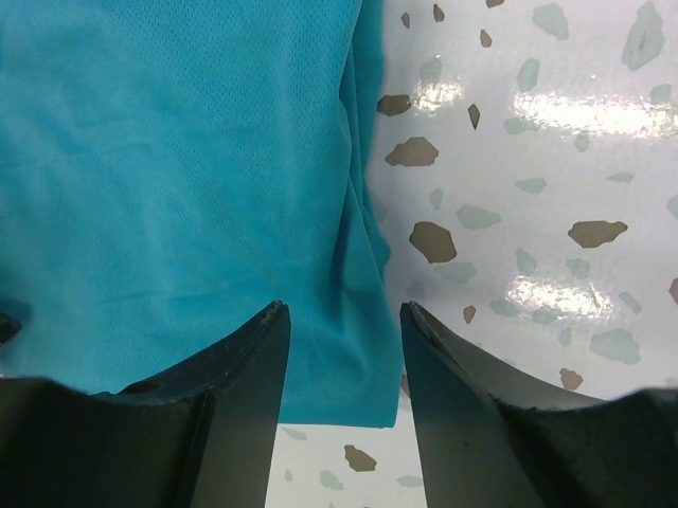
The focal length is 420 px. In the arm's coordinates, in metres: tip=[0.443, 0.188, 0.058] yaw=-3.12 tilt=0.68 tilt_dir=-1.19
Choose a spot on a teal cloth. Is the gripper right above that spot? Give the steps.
Teal cloth: pixel (184, 138)
Where the gripper would land: (359, 290)
Error right in the picture ≈ -0.067 m
Error up in the picture ≈ 0.060 m
Picture right, in the arm's axes = (cos(yaw), sin(yaw)) = (cos(-3.12), sin(-3.12)) = (-1.000, -0.022)
Picture up, in the arm's axes = (-sin(yaw), cos(yaw)) = (0.022, -1.000)
Move = error right × picture right + error up × picture up = -0.067 × (-1.000, -0.022) + 0.060 × (0.022, -1.000) = (0.068, -0.059) m
Target = tip + move = (0.443, 0.188) + (0.068, -0.059) = (0.511, 0.129) m
Distance to move = √(0.068² + (-0.059)²) = 0.090 m
Lined up (within 0.02 m)? 0.090 ≥ 0.02, so no
